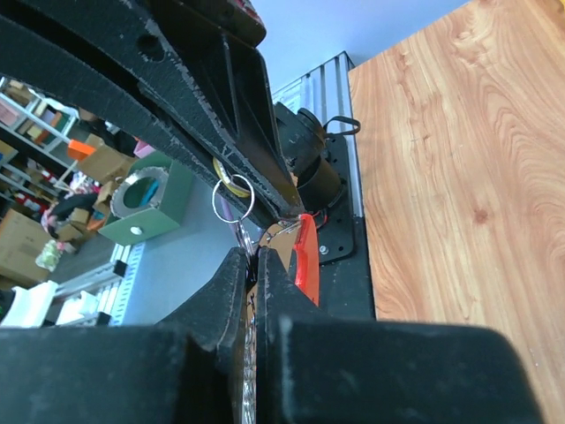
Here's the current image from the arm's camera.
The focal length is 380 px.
Between point 443,44 and point 93,401, the one lying at greater depth is point 443,44.
The real-world distance between point 93,401 and point 443,44 is approximately 61.0 cm.
The picture puts point 116,227 at a depth of 72.8 cm.
Measured point to point, point 481,198 and point 388,159 are 12.9 cm apart.
Depth-wise, of point 39,386 and point 351,144, the nearer is point 39,386.
From where the picture was taken, point 481,198 is about 38.6 cm away.
Along the camera's viewing axis, point 388,159 is 48.6 cm out.
